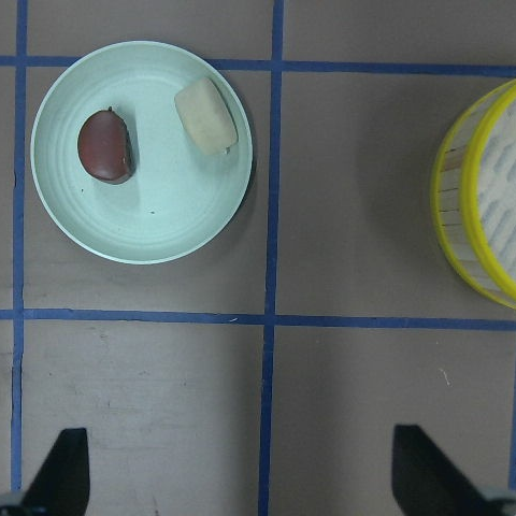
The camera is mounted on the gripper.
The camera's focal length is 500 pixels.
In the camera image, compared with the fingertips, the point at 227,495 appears lower.
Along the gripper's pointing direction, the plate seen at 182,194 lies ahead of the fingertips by 0.321 m.
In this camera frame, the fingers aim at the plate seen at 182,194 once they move up.
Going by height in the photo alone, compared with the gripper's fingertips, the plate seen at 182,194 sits higher.
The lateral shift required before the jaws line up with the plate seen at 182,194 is 0.028 m left.
